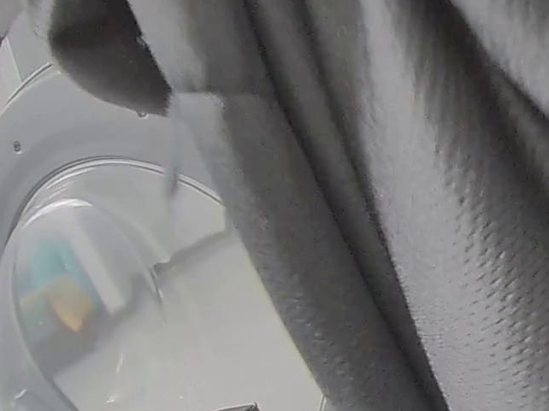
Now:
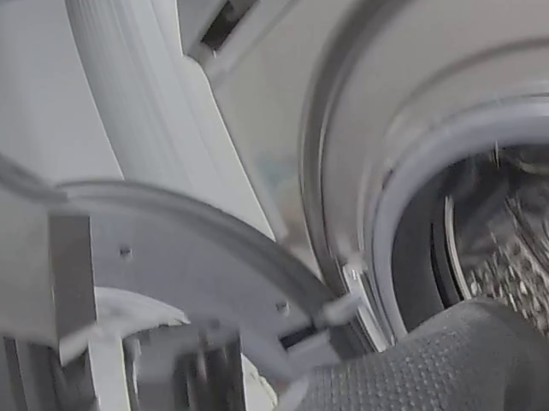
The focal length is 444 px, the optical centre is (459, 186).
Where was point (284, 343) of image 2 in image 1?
hidden
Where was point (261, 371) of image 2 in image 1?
hidden
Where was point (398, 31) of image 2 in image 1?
out of view
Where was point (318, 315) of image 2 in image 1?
hidden
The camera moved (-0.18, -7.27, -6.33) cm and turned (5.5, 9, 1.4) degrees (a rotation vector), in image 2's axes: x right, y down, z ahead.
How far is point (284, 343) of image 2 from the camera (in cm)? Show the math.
Match in image 1: hidden, so can't triangulate
Estimated depth ≈ 32.4 cm
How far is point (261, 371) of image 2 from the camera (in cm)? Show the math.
Match in image 1: hidden, so can't triangulate
Estimated depth ≈ 32.2 cm
